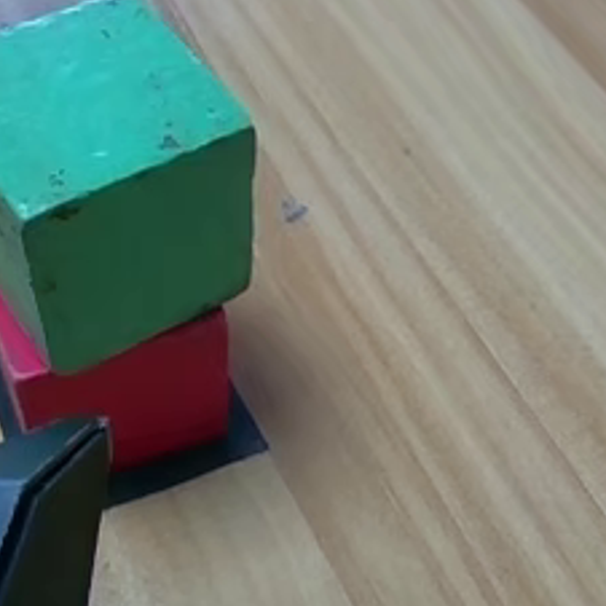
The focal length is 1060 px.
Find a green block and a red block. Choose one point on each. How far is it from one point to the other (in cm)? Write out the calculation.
Green block: at (95, 151), depth ≈ 15.8 cm
Red block: at (159, 395), depth ≈ 20.3 cm
Gap in the image plane ≈ 3.6 cm
Depth gap = 20.3 − 15.8 = 4.5 cm
Straight-line distance = √(gap in the image plane² + depth gap²) = √(3.6² + 4.5²) = 5.8 cm
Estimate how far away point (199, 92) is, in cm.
16.7
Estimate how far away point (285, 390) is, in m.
0.233
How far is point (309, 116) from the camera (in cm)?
28.4
